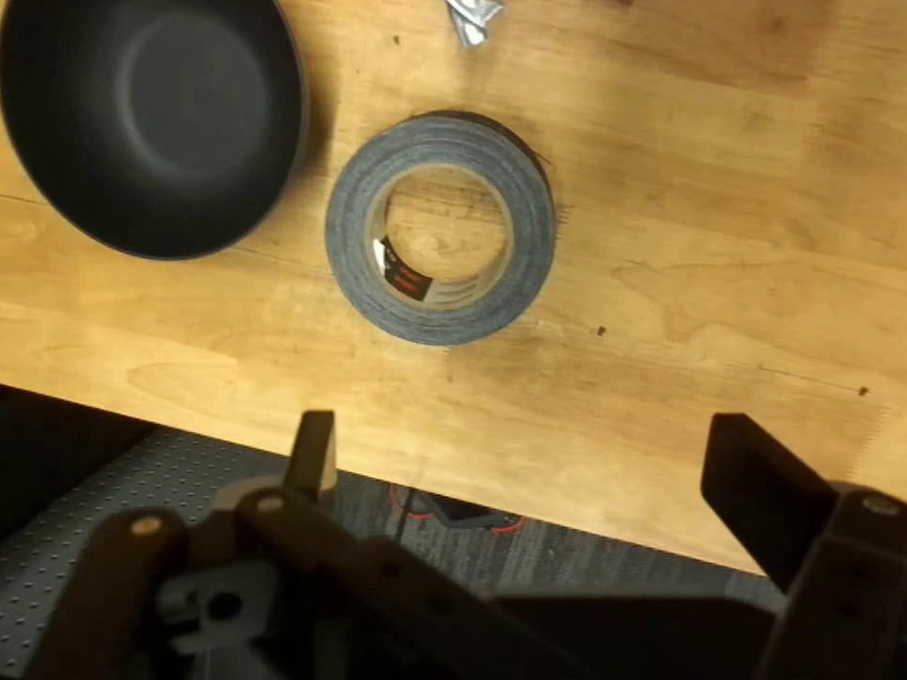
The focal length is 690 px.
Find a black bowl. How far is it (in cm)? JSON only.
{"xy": [145, 122], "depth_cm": 42.6}
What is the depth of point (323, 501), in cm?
13.0
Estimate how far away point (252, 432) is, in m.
0.511
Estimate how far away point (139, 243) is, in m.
0.400
